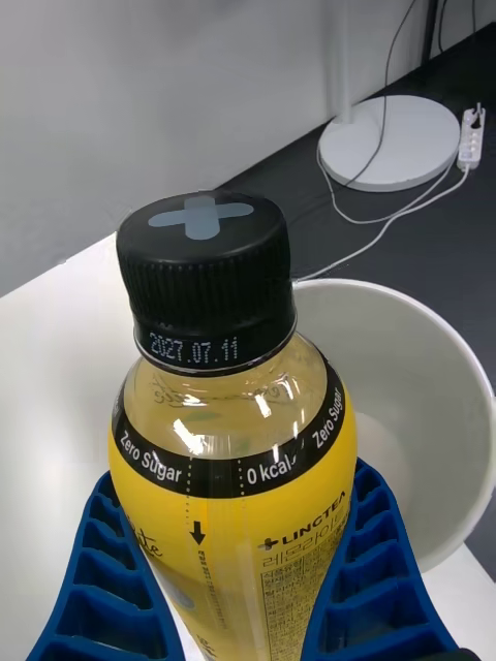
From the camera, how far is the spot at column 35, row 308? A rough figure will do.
72 centimeters.
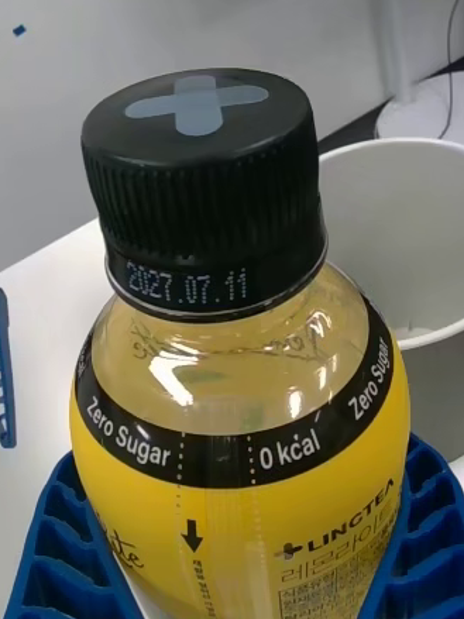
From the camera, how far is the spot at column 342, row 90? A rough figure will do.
202 centimeters.
